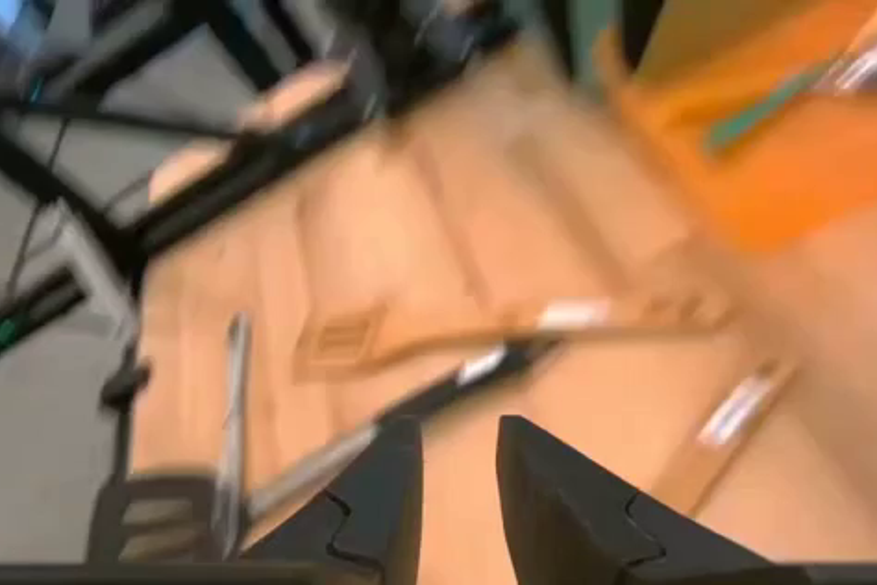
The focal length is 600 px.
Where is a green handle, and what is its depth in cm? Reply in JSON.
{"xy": [729, 130], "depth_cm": 39.2}
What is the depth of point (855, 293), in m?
0.313
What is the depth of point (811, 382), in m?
0.301
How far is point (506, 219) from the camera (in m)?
0.455
